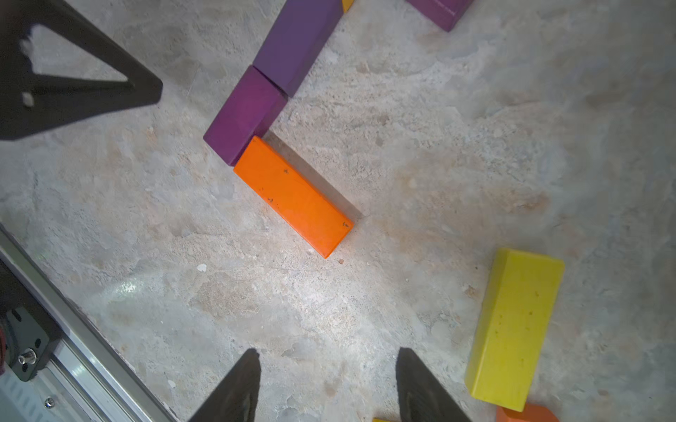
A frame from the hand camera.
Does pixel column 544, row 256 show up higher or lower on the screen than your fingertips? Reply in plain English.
In the image, pixel column 544, row 256 appears higher than the fingertips.

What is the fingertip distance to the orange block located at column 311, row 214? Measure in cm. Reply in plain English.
Approximately 8.8 cm.

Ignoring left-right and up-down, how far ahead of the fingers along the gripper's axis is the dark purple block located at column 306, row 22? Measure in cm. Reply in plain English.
Roughly 12.7 cm.

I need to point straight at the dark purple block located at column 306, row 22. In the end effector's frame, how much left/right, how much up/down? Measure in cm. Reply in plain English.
Go 1.5 cm to the left and 12.8 cm up.

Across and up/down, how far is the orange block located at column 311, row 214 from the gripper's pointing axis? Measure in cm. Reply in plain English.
The sideways and vertical offset from the gripper's axis to the orange block located at column 311, row 214 is 1.3 cm to the left and 2.0 cm up.

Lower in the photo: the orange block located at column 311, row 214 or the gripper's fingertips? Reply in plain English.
The gripper's fingertips are lower in the photo.

